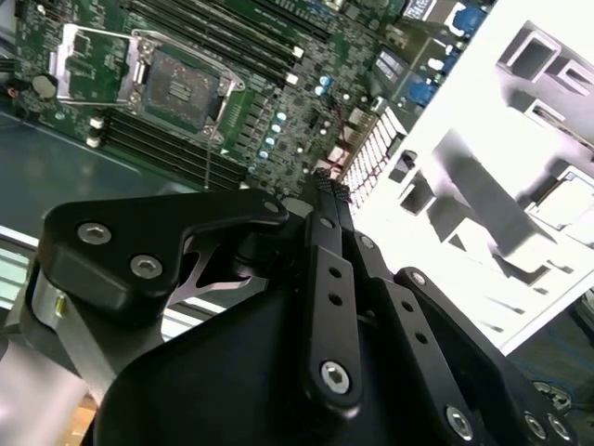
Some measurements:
(1) Guess how far pixel (508,229) is from the lens.
Solution: about 27.8 cm
(2) How far is pixel (220,225) from me, looking through this camera?
Solution: about 9.6 cm
(3) Along the optical axis, what's the offset from pixel (411,349) to pixel (258,190)?
Solution: about 4.1 cm
(4) Determine whether pixel (98,378) or pixel (374,270) is closer to the camera.
Solution: pixel (98,378)
(5) Pixel (135,204): more than 4 cm from the lens or not? (Y/N)
Solution: Y
(6) Length of the straight line joining pixel (508,229) and pixel (220,225)?
Solution: about 25.7 cm
(7) What is the direct line distance between pixel (135,204) and pixel (374,270)?
Solution: about 6.9 cm
(8) What's the straight distance from pixel (411,349) over to pixel (98,378)?
Solution: about 6.1 cm
